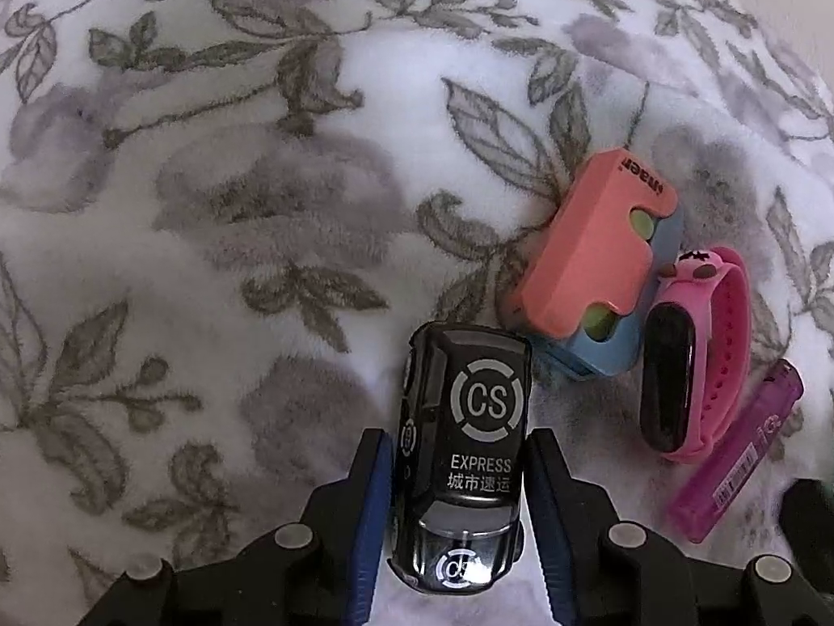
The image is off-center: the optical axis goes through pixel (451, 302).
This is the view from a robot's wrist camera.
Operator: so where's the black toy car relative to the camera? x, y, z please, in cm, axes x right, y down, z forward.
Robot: (0.3, 1.6, 11.2)
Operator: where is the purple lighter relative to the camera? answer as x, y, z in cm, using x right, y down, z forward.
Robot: (7.8, 6.3, 13.9)
